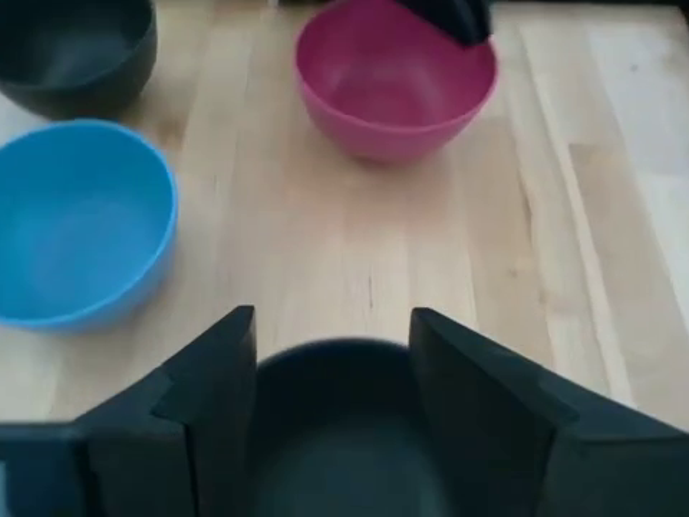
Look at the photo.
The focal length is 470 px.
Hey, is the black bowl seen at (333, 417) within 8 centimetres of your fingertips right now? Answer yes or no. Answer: No
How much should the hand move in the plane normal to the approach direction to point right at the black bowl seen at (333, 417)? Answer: Right by 1.8 centimetres, down by 11.7 centimetres
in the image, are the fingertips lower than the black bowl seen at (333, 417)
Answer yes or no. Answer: No
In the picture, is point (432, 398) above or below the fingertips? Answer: Below
